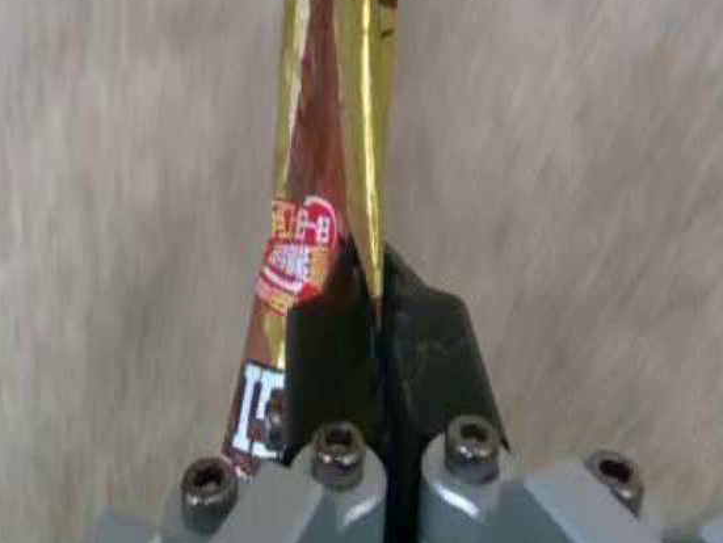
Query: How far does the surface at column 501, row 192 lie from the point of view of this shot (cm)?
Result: 19.2 cm
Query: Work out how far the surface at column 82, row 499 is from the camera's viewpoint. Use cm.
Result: 17.8 cm
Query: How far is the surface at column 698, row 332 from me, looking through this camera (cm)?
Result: 18.4 cm
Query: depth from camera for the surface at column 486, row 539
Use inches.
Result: 3.5 in
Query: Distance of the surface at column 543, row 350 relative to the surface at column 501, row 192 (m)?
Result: 0.036 m
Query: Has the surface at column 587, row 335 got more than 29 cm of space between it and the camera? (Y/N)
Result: N
